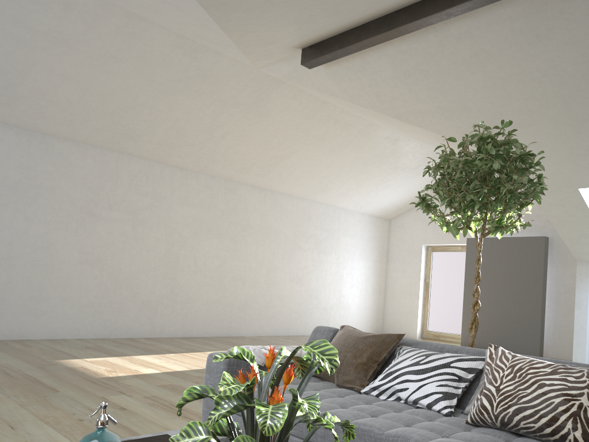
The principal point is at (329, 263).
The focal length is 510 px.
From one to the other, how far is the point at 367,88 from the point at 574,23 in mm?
2391

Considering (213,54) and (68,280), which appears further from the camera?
(68,280)

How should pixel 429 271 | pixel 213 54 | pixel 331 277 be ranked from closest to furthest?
pixel 213 54
pixel 331 277
pixel 429 271

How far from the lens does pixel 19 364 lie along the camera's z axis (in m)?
4.96

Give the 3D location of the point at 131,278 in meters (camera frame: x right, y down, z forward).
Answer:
(-3.03, 0.24, 7.79)

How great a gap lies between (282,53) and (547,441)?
17.0 feet

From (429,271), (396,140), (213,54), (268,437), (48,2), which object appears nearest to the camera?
(268,437)

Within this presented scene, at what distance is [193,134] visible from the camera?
7.58 m

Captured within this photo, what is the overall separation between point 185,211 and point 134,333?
6.94ft

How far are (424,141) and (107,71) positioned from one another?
479cm

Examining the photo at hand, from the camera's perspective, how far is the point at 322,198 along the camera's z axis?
1054 cm

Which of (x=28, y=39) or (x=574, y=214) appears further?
(x=574, y=214)

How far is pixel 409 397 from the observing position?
2.43m

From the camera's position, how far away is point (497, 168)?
275 centimetres

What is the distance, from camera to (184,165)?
27.3 feet

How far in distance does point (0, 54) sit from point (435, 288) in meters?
8.99

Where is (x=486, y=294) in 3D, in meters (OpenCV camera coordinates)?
(3.12, 0.63, 10.19)

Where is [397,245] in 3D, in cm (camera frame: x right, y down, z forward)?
(161, -43, 1221)

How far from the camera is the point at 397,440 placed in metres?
1.91

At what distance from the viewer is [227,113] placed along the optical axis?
727 centimetres

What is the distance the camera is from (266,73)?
6578 millimetres

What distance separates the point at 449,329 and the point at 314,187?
434 cm

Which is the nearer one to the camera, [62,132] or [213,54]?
[213,54]
